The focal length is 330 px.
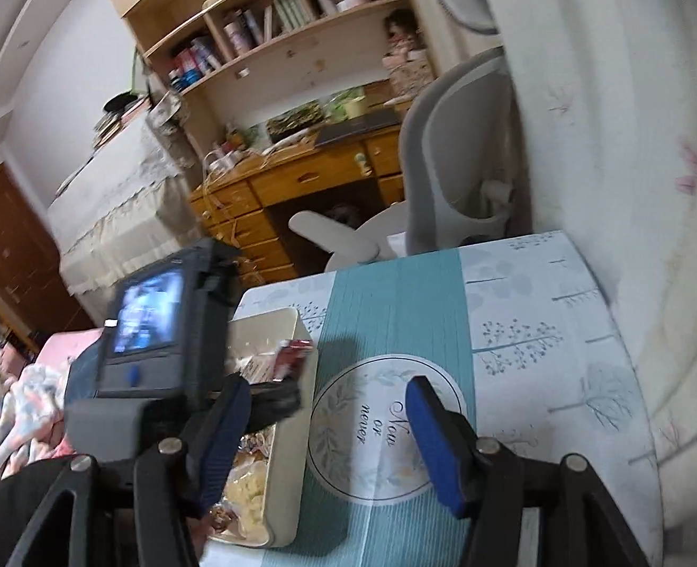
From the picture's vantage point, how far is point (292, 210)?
5.075 ft

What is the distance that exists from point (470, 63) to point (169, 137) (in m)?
1.474

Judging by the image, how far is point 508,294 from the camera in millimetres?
446

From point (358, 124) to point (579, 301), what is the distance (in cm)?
97.5

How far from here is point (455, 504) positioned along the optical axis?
6.6 centimetres

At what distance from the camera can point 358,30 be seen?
1166 millimetres

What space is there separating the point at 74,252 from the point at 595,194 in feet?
8.589

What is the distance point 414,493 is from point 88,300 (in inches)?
101.05

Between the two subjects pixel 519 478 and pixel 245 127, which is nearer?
pixel 519 478

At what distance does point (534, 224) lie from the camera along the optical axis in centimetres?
54.4

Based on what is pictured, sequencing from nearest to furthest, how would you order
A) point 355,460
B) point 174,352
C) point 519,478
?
point 519,478 < point 174,352 < point 355,460

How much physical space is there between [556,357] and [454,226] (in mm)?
332

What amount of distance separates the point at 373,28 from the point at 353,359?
4.793 feet

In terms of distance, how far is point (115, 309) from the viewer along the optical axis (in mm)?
162

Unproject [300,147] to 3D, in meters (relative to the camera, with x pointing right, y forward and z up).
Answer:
(-0.179, 1.163, 0.525)

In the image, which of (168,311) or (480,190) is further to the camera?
(480,190)

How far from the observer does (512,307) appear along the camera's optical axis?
427mm

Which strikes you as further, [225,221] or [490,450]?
[225,221]

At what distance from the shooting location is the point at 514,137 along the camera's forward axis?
67.9 centimetres

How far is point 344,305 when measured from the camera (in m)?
0.552

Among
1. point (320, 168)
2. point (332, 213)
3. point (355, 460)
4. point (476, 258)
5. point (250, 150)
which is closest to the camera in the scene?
point (355, 460)

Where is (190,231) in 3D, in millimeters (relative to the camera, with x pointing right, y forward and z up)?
(-781, 1460, 266)

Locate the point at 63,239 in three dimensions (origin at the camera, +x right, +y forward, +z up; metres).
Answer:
(-2.131, 1.719, 0.366)
